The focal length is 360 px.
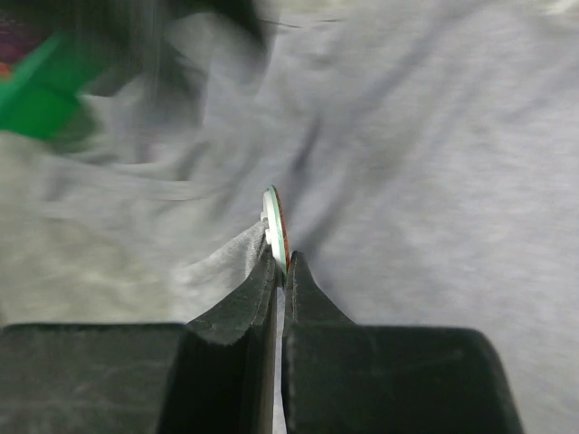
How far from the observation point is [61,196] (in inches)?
11.68

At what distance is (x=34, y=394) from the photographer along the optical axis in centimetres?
3.0

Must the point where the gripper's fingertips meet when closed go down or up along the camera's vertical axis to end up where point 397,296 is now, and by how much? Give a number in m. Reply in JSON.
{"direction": "down", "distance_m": 0.033}

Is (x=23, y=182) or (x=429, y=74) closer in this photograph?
(x=429, y=74)

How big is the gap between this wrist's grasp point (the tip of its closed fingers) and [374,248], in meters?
0.102

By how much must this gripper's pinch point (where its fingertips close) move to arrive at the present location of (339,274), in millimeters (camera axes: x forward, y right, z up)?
(88, 34, -21)

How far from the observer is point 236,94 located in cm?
27.3

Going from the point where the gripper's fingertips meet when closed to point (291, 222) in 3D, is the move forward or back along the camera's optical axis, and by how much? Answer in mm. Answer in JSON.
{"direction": "forward", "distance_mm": 99}

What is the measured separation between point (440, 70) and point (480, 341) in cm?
25.0

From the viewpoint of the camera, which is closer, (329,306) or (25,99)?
(329,306)

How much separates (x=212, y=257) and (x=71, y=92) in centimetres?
17.9

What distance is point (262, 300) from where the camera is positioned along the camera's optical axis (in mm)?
92

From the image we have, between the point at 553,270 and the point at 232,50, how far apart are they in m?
0.271

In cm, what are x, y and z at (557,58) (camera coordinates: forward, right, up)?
(22.8, 16.9, 10.2)

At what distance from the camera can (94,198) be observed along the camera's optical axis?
289 millimetres

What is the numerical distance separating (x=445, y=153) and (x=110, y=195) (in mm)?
255

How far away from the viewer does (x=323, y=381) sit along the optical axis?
31 mm

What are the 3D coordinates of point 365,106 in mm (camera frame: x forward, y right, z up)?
(250, 48, 77)

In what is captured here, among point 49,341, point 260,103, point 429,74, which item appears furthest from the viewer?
point 260,103

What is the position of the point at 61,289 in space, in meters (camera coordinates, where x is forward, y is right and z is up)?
(0.284, -0.190, -0.060)

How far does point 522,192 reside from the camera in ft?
0.720

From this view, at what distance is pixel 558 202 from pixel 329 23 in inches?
7.83

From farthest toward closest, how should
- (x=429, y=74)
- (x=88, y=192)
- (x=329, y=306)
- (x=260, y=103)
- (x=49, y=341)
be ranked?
(x=88, y=192)
(x=260, y=103)
(x=429, y=74)
(x=329, y=306)
(x=49, y=341)

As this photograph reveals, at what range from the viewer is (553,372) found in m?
0.202

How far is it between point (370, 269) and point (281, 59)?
0.170 meters

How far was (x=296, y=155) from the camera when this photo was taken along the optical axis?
0.838 feet
